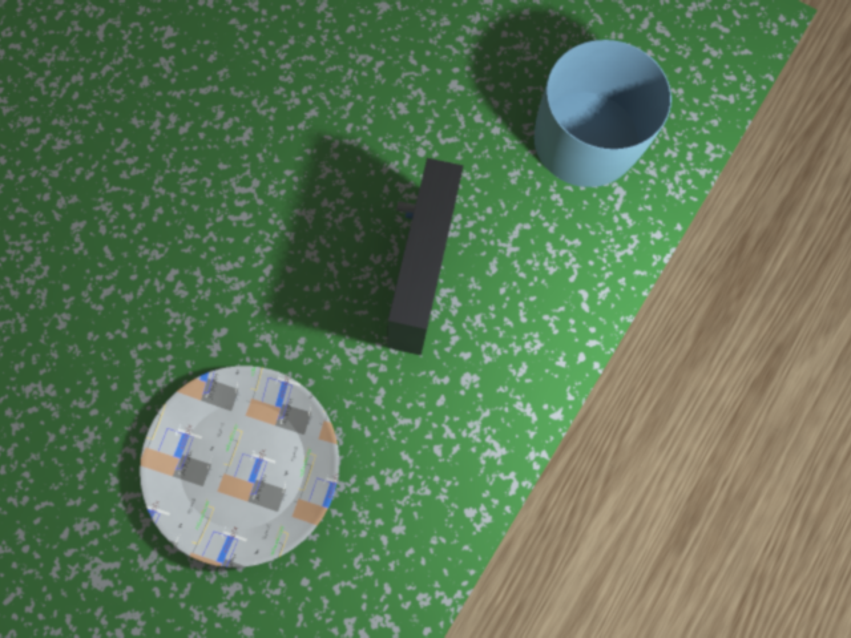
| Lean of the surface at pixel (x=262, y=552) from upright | 63° |
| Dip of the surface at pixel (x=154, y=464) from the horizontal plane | 26° |
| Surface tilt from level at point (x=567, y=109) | 0° |
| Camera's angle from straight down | 15° |
